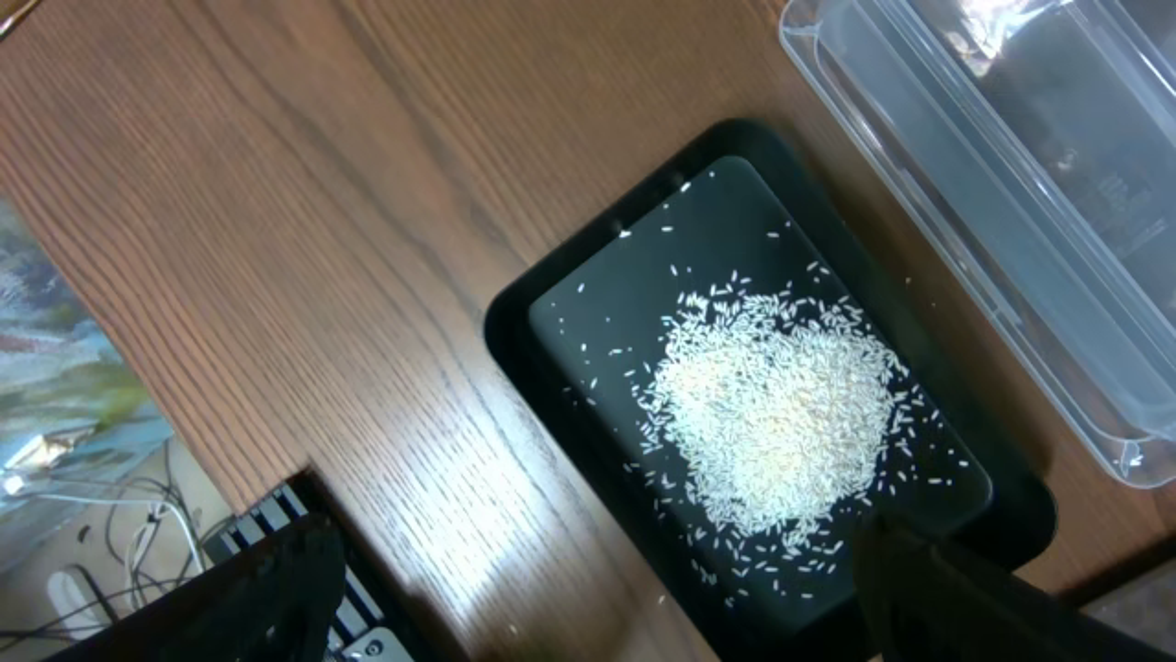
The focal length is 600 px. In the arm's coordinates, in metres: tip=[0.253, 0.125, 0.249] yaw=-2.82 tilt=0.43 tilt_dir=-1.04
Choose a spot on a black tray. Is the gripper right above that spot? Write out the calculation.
Black tray: at (728, 212)
Going straight down, the gripper lands at: (632, 371)
Gap right in the image ≈ 0.054 m
Gap up in the image ≈ 0.093 m
Image right, in the arm's axes = (cos(yaw), sin(yaw)) = (cos(-2.82), sin(-2.82)) = (-0.949, -0.316)
Image up, in the arm's axes = (-sin(yaw), cos(yaw)) = (0.316, -0.949)
Move = gap right × image right + gap up × image up = 0.054 × (-0.949, -0.316) + 0.093 × (0.316, -0.949) = (-0.022, -0.105) m
Target = tip + move = (0.253, 0.125) + (-0.022, -0.105) = (0.231, 0.020) m
Length of the move = √((-0.022)² + (-0.105)²) = 0.107 m
Lined up (within 0.02 m)? 0.107 ≥ 0.02, so no
